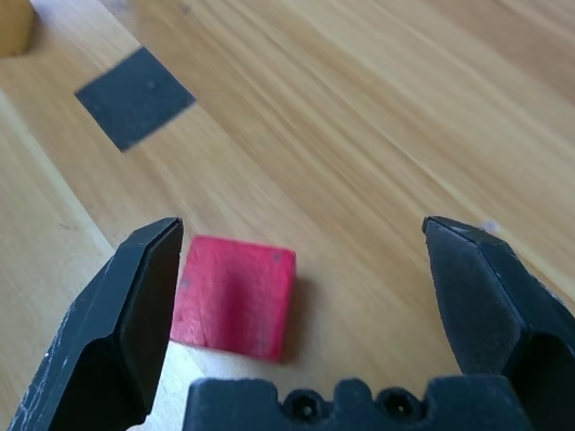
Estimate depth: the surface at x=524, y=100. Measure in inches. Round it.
Looks like 8 inches.

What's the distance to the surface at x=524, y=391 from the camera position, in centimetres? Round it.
I'd say 8 centimetres.

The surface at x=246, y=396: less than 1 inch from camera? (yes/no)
No.

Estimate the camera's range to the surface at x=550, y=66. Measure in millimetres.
220 millimetres from the camera.

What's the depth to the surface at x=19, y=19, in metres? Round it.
Roughly 0.24 metres from the viewpoint.

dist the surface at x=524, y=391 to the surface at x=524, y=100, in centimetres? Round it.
I get 17 centimetres.

